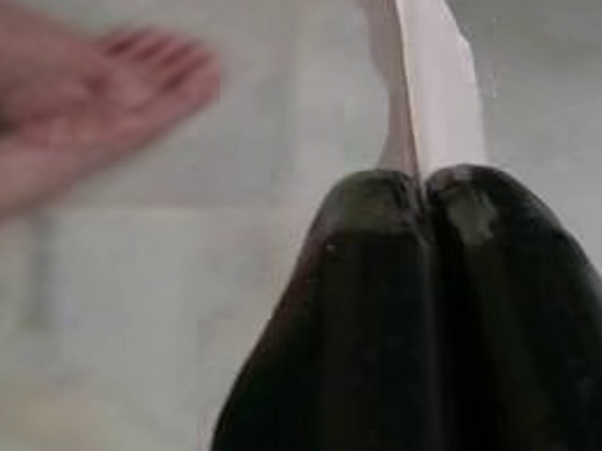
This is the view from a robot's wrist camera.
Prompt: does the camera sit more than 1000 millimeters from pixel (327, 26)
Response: No

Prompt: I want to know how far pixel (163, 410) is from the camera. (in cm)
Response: Approximately 71.3 centimeters

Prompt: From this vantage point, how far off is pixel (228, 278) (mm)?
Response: Approximately 697 millimeters

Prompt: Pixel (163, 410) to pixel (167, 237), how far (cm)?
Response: Approximately 12.6 centimeters

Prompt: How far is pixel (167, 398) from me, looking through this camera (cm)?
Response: Approximately 71.2 centimeters

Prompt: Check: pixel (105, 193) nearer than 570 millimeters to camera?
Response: No

